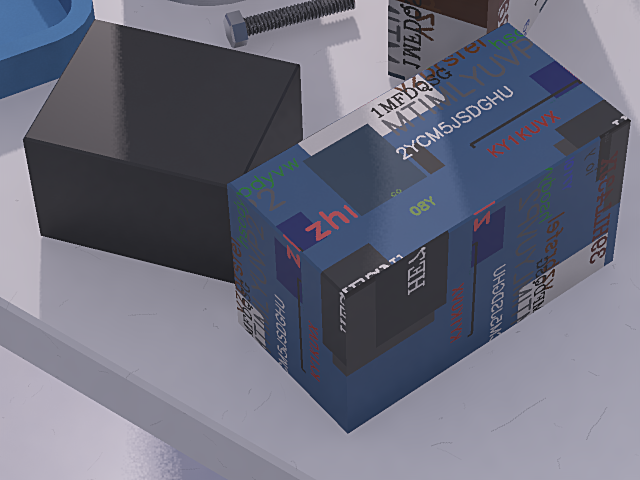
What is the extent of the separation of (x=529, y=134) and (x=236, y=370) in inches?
5.08

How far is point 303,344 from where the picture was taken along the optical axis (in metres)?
0.686

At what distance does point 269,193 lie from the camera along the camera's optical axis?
2.191 feet

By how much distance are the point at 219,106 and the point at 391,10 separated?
0.300ft

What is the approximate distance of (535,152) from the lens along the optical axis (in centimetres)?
67.7

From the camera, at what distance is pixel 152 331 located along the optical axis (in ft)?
2.379

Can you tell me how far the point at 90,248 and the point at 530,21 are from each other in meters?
0.199

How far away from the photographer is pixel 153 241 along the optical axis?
2.410 ft

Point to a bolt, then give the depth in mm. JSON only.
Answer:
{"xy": [279, 18], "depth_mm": 816}

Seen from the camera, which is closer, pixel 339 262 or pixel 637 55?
pixel 339 262

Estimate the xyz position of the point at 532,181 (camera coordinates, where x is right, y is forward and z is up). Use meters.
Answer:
(0.068, 0.670, 0.019)

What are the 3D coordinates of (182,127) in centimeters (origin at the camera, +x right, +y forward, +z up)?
(-4.7, 71.8, 3.9)

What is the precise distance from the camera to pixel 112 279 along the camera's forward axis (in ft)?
2.431

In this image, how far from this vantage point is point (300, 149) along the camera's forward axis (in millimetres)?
680

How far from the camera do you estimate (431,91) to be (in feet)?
2.285

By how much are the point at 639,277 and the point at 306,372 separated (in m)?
0.128

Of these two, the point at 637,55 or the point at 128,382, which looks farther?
the point at 637,55

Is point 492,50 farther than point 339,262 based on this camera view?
Yes
